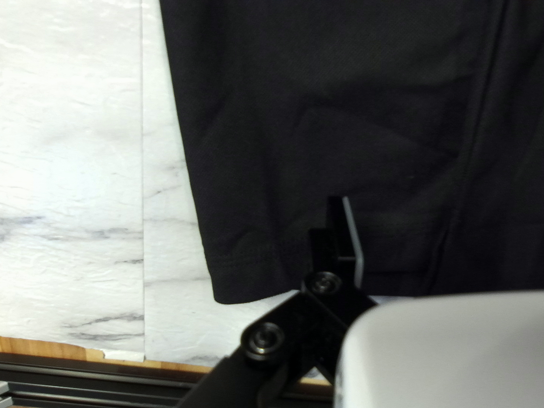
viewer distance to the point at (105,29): 16.1 cm
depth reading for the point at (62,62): 16.8 cm
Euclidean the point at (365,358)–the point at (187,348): 18.6 cm
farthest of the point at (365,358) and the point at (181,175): the point at (181,175)
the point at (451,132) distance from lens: 16.9 cm
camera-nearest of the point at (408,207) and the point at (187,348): the point at (408,207)
